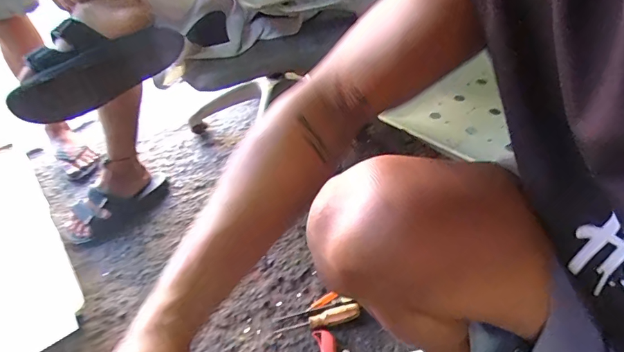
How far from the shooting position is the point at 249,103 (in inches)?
49.11

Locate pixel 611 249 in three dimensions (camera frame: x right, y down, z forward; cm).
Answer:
(20.0, 4.9, 27.6)

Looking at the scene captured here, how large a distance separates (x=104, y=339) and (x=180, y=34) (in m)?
0.602

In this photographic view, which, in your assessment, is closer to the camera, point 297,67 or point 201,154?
point 297,67

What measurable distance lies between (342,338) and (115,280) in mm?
516

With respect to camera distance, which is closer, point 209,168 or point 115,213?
point 115,213

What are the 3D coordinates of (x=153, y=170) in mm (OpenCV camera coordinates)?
(-430, -16, 1115)

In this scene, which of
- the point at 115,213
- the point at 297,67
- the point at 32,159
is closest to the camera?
the point at 297,67

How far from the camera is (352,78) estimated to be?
13.91 inches

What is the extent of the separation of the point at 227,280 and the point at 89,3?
1.708ft

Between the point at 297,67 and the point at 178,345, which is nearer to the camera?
the point at 178,345

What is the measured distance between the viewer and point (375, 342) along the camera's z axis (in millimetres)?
735

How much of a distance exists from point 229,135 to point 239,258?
896mm

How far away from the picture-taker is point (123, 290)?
2.881ft

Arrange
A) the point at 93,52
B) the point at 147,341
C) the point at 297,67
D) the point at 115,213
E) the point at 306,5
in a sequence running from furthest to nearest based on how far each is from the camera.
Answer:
the point at 115,213
the point at 297,67
the point at 306,5
the point at 93,52
the point at 147,341

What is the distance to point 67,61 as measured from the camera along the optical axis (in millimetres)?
592

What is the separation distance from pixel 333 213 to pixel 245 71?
24.13 inches

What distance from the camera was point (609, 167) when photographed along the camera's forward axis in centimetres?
21.9

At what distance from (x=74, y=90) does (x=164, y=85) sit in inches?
9.25

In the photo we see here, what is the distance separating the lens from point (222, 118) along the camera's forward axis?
48.93 inches

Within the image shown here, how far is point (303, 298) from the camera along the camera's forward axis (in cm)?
81.5

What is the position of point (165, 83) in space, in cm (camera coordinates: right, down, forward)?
(-30.0, -18.9, 84.4)

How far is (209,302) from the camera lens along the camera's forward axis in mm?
325
